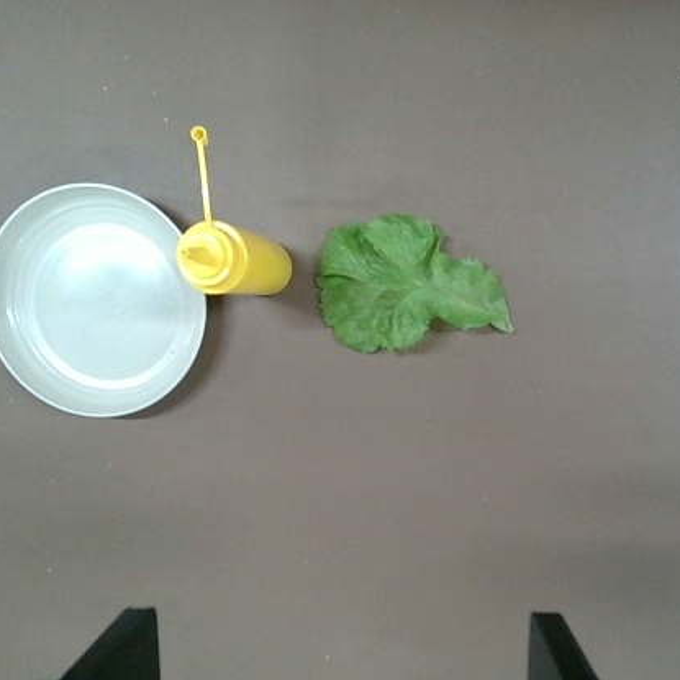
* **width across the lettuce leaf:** 143 mm
